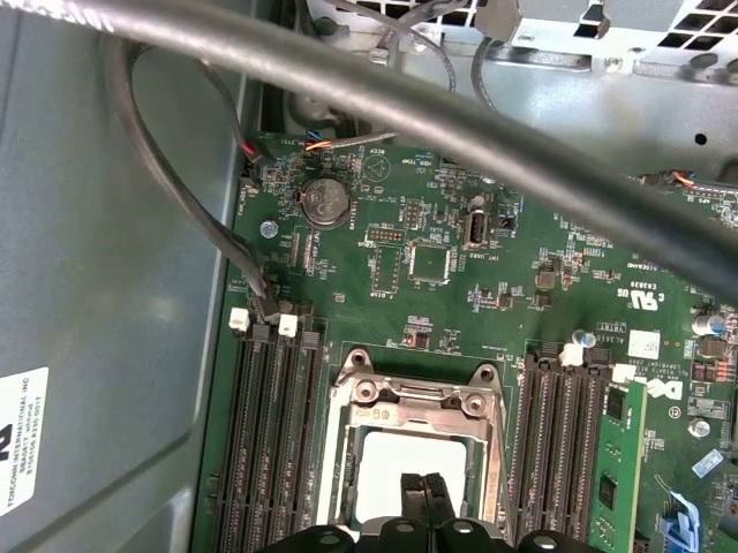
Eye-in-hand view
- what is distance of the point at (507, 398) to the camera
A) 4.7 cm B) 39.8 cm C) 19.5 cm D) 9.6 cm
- C) 19.5 cm
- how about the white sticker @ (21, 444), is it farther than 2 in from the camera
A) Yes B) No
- A) Yes
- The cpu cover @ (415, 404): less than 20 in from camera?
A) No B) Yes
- B) Yes
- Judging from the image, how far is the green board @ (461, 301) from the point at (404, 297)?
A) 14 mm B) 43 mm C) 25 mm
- C) 25 mm
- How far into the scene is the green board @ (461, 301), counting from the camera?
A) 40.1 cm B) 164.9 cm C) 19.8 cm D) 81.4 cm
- C) 19.8 cm
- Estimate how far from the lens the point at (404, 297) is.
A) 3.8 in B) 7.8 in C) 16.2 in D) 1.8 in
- B) 7.8 in
